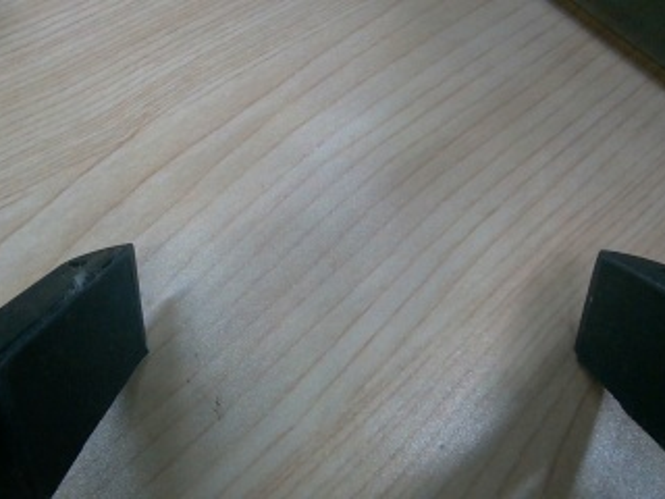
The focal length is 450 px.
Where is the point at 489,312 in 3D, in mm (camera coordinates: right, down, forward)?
(34, 14, 100)

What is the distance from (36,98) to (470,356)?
13.1 centimetres

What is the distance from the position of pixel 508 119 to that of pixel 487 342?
0.063 meters

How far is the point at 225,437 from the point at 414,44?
0.387ft

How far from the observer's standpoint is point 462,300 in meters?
0.101

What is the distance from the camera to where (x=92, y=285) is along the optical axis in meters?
0.069

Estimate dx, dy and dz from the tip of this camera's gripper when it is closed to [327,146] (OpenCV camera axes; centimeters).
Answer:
(-0.7, -3.4, 0.4)

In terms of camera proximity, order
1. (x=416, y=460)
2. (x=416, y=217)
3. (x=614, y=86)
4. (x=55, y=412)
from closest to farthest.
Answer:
(x=55, y=412)
(x=416, y=460)
(x=416, y=217)
(x=614, y=86)

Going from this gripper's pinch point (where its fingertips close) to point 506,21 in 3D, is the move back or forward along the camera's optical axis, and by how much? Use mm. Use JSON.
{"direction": "forward", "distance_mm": 27}

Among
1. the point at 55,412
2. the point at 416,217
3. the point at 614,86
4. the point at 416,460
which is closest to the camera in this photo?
the point at 55,412

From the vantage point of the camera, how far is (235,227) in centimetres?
10.7

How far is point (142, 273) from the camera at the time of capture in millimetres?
101

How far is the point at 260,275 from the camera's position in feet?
0.335

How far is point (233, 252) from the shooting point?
10.4 cm

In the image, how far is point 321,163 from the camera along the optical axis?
116 millimetres

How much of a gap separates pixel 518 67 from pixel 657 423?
0.329 ft

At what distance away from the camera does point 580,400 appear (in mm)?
93

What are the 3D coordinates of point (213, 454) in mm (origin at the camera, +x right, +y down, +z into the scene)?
(-23, 40, 86)

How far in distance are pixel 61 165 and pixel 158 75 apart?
1.46 inches

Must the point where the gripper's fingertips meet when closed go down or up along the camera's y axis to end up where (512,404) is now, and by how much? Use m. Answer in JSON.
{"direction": "down", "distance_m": 0.024}

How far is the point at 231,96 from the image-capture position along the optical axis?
0.408 feet

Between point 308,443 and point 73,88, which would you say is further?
point 73,88

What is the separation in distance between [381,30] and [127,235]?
9.5cm

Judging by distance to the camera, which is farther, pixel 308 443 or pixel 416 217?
pixel 416 217

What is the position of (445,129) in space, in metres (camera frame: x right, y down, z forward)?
(0.030, -0.032, 0.122)

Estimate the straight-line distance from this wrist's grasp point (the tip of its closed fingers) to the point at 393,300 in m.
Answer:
0.016
